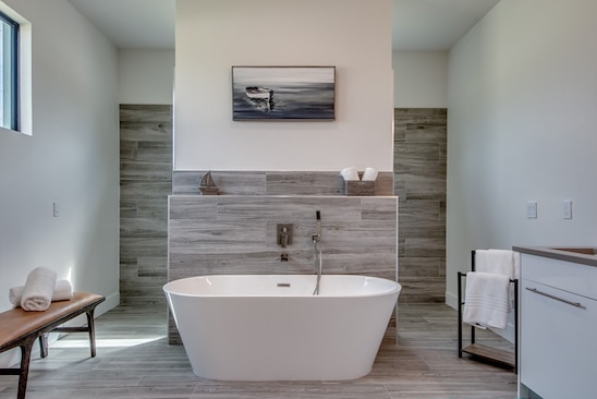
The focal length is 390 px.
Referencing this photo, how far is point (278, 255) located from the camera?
10.5 ft

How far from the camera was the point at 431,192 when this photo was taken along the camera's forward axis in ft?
14.8

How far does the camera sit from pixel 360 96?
333cm

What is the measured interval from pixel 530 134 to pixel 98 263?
409 cm

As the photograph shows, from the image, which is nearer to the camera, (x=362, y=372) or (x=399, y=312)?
(x=362, y=372)

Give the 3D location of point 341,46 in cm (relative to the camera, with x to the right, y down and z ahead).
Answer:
(36, -129, 333)

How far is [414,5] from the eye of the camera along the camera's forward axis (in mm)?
3513

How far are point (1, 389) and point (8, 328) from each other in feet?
1.87

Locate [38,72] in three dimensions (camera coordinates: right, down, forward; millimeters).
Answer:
(-2003, -978, 3036)

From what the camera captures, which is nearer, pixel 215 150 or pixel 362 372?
pixel 362 372

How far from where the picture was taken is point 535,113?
2.99m

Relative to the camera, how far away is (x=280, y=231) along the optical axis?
3.18 meters

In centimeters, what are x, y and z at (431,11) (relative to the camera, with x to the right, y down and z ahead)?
(121, -170, 360)

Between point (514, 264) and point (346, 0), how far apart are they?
2.47 metres

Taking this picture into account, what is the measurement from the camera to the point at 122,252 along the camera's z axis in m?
4.41

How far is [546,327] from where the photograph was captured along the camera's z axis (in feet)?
6.56

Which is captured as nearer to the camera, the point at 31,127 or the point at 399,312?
the point at 31,127

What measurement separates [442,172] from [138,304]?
3738mm

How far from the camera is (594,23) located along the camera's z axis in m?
2.42

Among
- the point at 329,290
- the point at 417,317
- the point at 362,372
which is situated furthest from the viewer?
the point at 417,317

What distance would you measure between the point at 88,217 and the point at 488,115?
390 centimetres

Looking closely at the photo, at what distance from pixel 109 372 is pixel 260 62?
8.52 ft

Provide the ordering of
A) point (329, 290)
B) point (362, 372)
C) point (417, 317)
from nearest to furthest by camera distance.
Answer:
point (362, 372)
point (329, 290)
point (417, 317)
